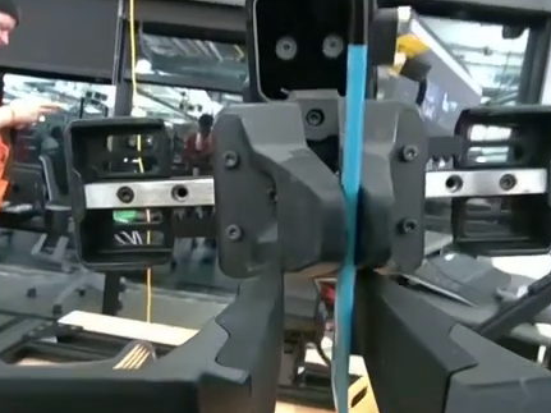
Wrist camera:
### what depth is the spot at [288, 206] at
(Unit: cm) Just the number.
10.3

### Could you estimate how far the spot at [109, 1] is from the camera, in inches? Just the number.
121.6

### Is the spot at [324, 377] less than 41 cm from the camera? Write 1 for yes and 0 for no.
0

